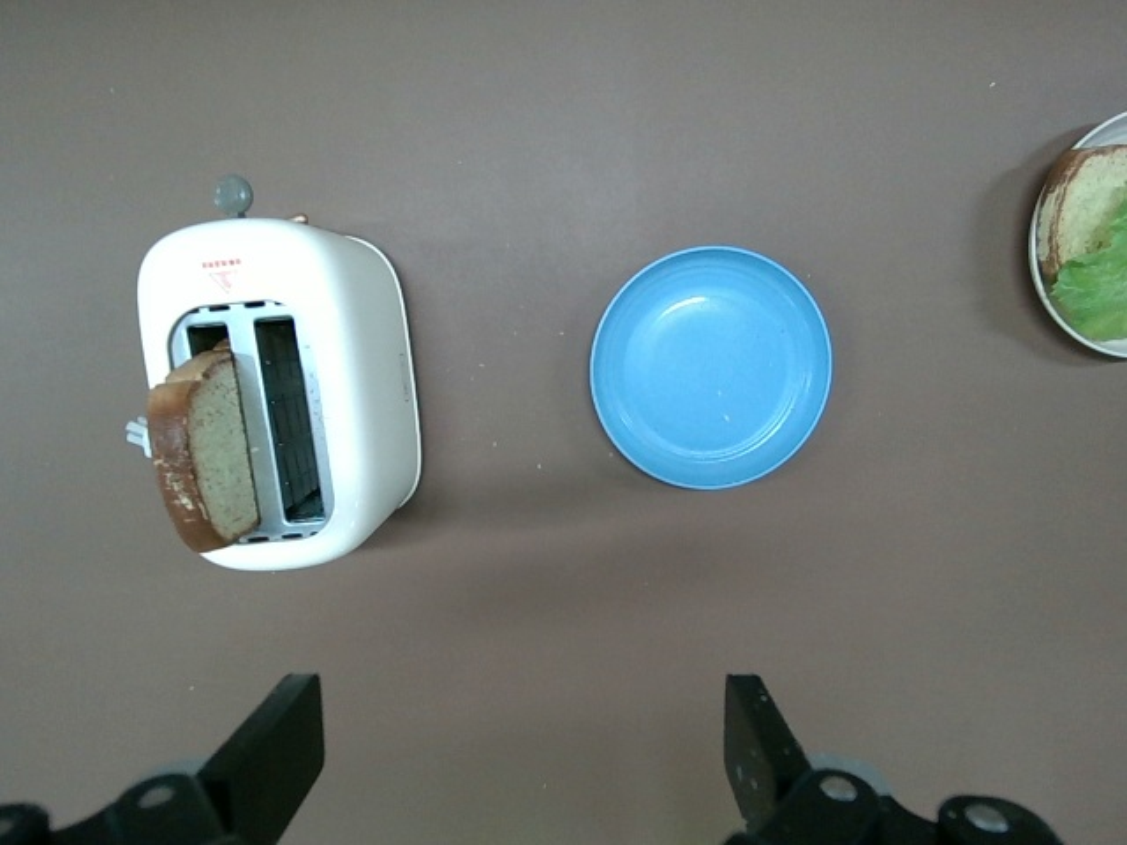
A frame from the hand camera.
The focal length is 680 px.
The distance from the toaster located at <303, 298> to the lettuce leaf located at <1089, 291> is 59.1 cm.
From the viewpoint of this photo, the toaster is 41.0 cm away.
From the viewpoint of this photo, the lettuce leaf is 54.0 cm away.
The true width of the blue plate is 19.8 cm.
